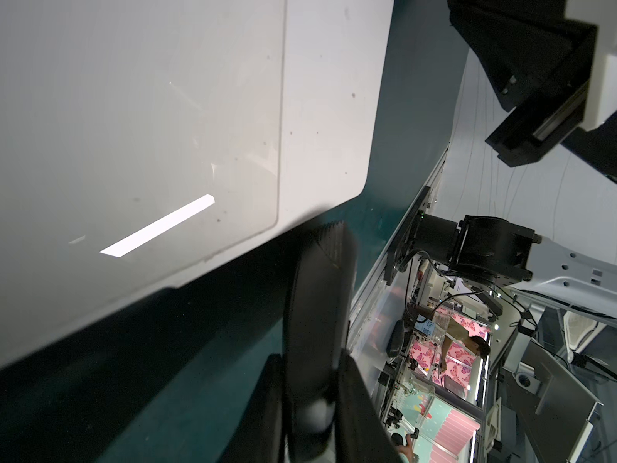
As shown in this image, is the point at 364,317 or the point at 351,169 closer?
the point at 351,169

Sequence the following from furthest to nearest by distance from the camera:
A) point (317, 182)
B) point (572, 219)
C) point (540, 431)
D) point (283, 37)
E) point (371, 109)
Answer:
point (540, 431), point (572, 219), point (371, 109), point (317, 182), point (283, 37)

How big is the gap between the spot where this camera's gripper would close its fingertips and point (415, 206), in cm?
35.2

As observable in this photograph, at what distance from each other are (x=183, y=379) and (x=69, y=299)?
52 mm

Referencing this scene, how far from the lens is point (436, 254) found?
40.1cm

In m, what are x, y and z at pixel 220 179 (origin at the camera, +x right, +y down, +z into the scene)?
(-0.023, -0.013, 0.069)

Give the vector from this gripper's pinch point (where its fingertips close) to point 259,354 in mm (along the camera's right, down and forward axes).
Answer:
(-25, 7, 30)

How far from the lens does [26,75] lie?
3.7 cm

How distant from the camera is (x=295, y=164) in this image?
94mm

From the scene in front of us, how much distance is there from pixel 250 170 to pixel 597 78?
0.12 m

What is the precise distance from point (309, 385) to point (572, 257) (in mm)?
414

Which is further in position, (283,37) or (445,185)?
(445,185)

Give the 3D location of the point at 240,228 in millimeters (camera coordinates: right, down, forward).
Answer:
(-22, -1, 83)

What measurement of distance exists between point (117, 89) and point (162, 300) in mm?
49

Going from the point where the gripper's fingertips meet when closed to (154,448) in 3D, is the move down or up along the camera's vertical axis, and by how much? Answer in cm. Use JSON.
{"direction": "down", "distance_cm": 2.0}

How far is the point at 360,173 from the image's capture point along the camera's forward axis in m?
0.15

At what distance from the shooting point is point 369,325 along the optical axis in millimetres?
361

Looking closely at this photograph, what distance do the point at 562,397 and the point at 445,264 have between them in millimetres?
517

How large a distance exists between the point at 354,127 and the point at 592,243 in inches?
29.14

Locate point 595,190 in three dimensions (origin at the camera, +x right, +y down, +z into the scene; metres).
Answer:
(0.569, -0.076, 0.503)

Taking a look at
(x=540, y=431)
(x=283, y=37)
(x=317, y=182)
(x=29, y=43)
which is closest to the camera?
(x=29, y=43)

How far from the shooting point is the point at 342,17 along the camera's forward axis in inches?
3.46

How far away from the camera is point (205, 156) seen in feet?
0.21

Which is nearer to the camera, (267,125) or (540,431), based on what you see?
(267,125)

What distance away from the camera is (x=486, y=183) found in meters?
0.61

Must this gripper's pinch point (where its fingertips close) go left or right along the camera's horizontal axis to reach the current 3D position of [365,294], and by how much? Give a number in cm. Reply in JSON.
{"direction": "right", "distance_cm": 6.1}

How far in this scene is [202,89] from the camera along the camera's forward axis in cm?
5.6
